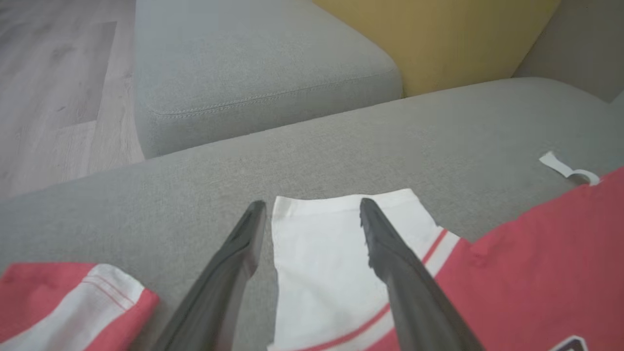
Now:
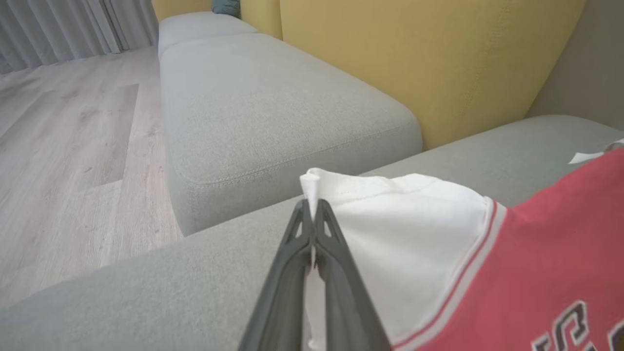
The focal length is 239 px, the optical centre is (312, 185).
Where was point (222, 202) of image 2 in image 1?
[185, 134]
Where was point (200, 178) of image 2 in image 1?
[163, 108]
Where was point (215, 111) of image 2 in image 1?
[185, 43]
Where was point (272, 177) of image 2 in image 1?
[238, 113]
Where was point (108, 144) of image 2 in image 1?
[82, 83]
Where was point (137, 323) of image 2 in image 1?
[80, 226]
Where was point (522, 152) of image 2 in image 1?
[491, 103]
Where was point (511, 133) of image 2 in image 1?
[486, 87]
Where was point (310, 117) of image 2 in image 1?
[285, 55]
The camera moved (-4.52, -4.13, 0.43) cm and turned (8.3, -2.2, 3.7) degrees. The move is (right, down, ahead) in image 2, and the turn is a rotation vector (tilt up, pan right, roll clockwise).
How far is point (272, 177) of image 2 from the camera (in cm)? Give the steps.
In image 1: (238, 113)
Lens distortion: small
Corrected for the turn = (238, 113) rotated by (-8.3, 2.2, -3.7) degrees = (247, 154)
Disparity in x = 247 - 272 = -25 px
Pixels from centre = 247 - 312 = -65 px
Depth = (focal length * move right - pixels from centre * move ahead) / disparity = (239 * (-4.52) - (-65) * 0.43) / (-25) = (-1080.28 - (-27.95)) / (-25) = -1052.33 / (-25) = 42.1 cm
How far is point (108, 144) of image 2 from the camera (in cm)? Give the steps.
In image 1: (82, 83)
Lens distortion: too large to triangulate
Depth by eye ~ 111.6 cm
